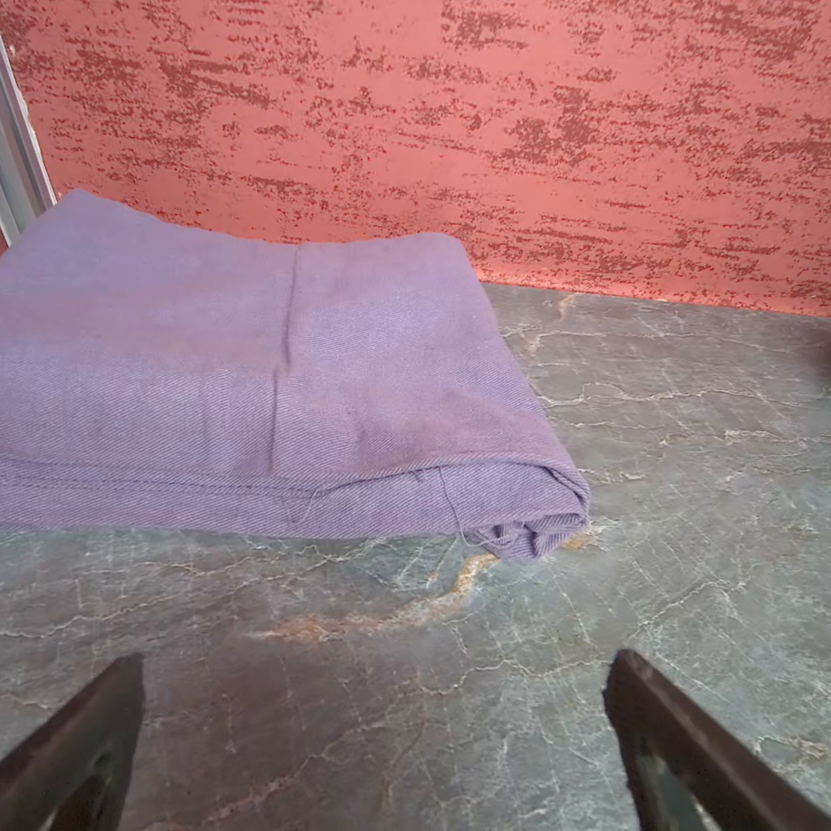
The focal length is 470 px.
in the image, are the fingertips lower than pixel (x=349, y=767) no
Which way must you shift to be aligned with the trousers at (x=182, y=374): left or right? left
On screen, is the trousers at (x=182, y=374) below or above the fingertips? above
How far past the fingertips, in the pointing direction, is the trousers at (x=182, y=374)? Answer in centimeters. around 15.1 centimeters
